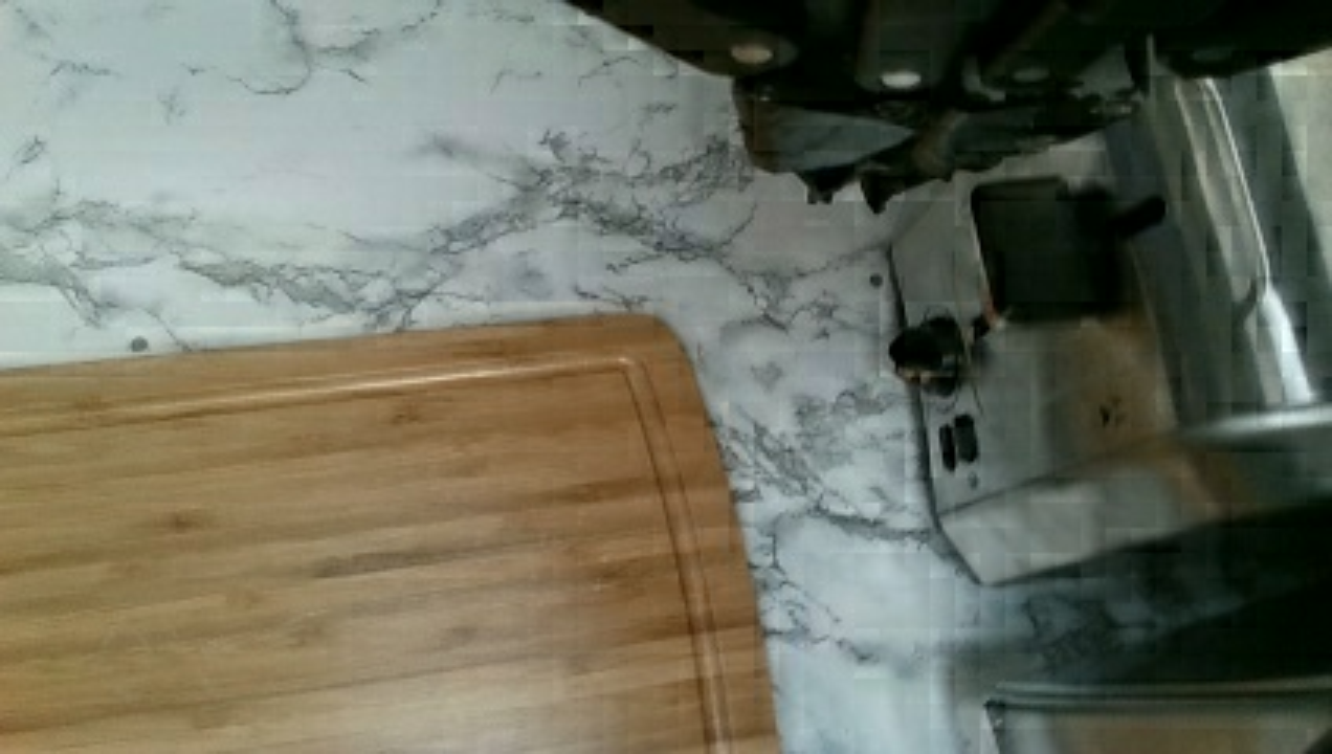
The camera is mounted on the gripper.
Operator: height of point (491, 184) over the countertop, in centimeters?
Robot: about 0.0cm
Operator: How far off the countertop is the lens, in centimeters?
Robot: about 37.4cm
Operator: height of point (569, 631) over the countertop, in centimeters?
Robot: about 1.8cm
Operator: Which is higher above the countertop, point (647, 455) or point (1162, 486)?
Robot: point (1162, 486)
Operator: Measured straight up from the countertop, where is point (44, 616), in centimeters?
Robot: about 1.8cm
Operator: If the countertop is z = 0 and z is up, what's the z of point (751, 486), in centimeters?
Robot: about 0.0cm
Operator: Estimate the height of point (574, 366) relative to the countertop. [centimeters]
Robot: about 1.7cm
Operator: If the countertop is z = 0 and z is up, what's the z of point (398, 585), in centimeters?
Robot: about 1.8cm
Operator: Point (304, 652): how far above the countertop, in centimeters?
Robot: about 1.8cm
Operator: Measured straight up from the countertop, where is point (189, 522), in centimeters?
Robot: about 1.8cm
